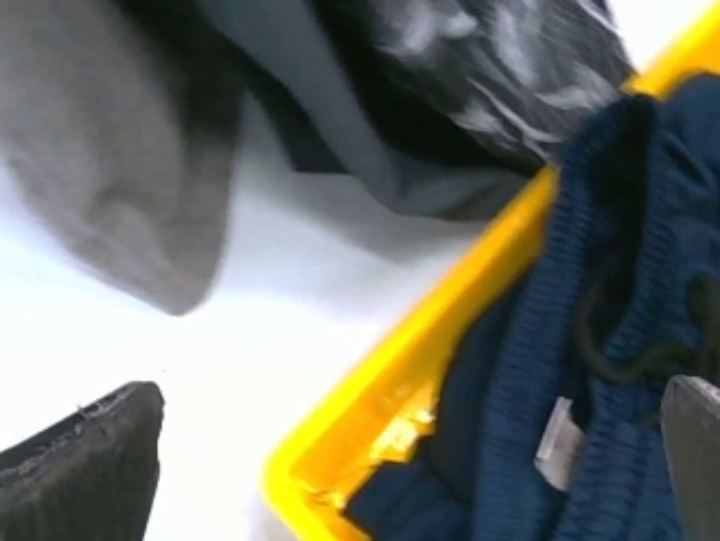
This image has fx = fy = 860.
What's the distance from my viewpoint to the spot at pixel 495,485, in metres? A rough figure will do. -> The spot at pixel 495,485 sits about 0.33 metres away.
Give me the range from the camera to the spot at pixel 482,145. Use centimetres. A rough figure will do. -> Around 43 centimetres.
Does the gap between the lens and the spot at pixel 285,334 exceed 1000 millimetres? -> no
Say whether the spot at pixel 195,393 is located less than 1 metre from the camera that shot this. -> yes
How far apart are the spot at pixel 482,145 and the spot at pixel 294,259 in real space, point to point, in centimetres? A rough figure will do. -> That's roughly 14 centimetres.
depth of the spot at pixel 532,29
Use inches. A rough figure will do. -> Its depth is about 20 inches.
